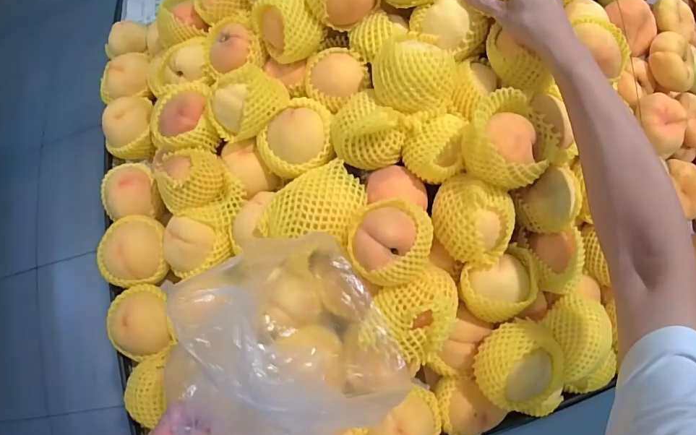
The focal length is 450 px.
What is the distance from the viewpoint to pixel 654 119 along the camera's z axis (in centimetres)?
48.7

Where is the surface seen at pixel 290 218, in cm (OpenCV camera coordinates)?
(-6.1, 0.1, 47.2)

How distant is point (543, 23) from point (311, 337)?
395 mm

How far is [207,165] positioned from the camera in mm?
503

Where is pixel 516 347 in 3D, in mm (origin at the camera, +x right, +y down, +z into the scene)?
(172, 128, 415)

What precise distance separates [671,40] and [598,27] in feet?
0.58

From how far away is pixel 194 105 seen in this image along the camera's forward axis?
50.9 cm

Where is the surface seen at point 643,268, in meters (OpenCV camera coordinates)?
(0.226, 0.031, 0.285)

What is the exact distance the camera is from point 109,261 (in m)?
0.49

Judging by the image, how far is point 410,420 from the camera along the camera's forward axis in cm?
45.0

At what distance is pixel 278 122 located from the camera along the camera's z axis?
0.50m

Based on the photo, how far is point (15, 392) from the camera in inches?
47.70

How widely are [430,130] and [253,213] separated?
21.5 centimetres

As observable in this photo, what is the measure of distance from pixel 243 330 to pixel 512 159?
28.5 cm

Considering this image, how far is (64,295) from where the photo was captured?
4.474ft

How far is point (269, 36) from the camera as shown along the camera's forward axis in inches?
20.16

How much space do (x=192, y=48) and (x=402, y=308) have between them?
0.42m
